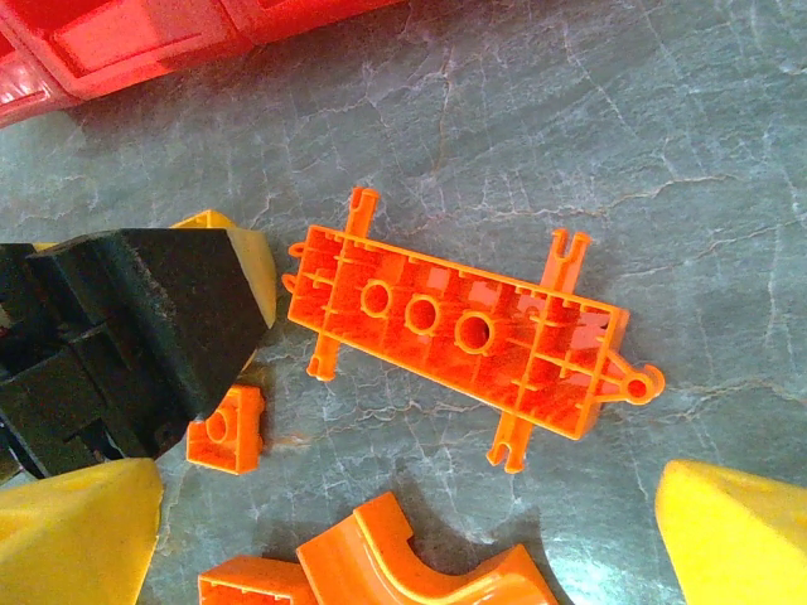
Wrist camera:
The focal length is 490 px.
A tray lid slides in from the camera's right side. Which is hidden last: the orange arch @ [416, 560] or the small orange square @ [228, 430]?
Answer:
the small orange square
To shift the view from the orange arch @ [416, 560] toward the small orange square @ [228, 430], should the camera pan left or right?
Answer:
left
